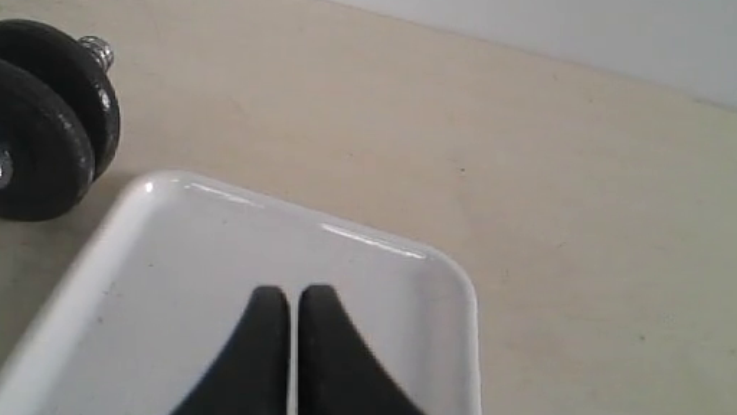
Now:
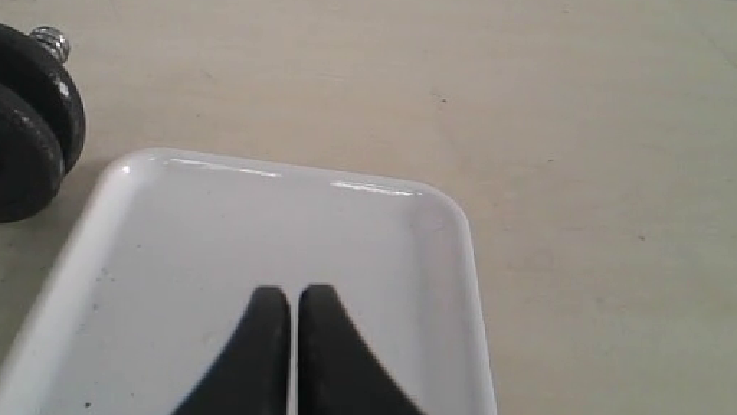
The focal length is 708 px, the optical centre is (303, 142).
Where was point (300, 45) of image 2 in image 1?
[330, 91]
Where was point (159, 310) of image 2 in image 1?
[162, 332]
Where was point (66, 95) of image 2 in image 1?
[107, 106]
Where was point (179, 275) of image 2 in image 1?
[186, 301]
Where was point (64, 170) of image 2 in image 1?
[92, 178]
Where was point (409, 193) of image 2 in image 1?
[420, 257]
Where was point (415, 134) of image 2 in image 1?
[432, 197]
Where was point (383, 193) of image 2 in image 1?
[395, 251]
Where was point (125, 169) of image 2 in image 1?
[148, 186]
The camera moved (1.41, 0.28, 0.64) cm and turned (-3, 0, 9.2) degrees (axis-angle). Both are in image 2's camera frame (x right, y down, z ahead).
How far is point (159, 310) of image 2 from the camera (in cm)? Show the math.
Same point in image 1: (162, 332)
Lens distortion: small
Without the rotation = (162, 332) rotated by (3, 0, -9.2) degrees = (193, 313)
Shift in x = 193 - 159 = 34 px
Pixels from centre = 193 - 303 = -110 px
Depth = (focal length * move right - pixels from centre * move ahead) / shift = (708 * 1.41 - (-110) * 0.64) / 34 = (998.28 - (-70.4)) / 34 = 1068.68 / 34 = 31.4 cm
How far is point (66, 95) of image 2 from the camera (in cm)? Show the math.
Same point in image 1: (107, 106)
Lens distortion: small
Without the rotation = (107, 106) rotated by (3, 0, -9.2) degrees = (100, 101)
Shift in x = 100 - 66 = 34 px
Pixels from centre = 100 - 303 = -203 px
Depth = (focal length * move right - pixels from centre * move ahead) / shift = (708 * 1.41 - (-203) * 0.64) / 34 = (998.28 - (-129.92)) / 34 = 1128.2 / 34 = 33.2 cm
